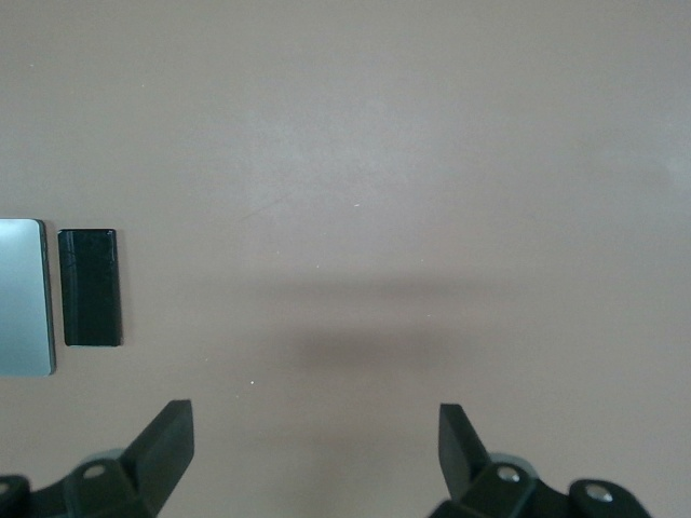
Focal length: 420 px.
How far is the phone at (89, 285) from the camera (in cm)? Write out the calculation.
True size ~ 15.5 cm
Opposite edges: (86, 229), (93, 344)
Apparent size = sqrt((93 - 86)**2 + (344 - 229)**2) = 115 px
Distance = focal length * true size / apparent size = 420 * 15.5 / 115 = 56.6 cm
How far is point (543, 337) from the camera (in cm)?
56.5
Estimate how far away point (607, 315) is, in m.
0.562
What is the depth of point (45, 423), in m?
0.577
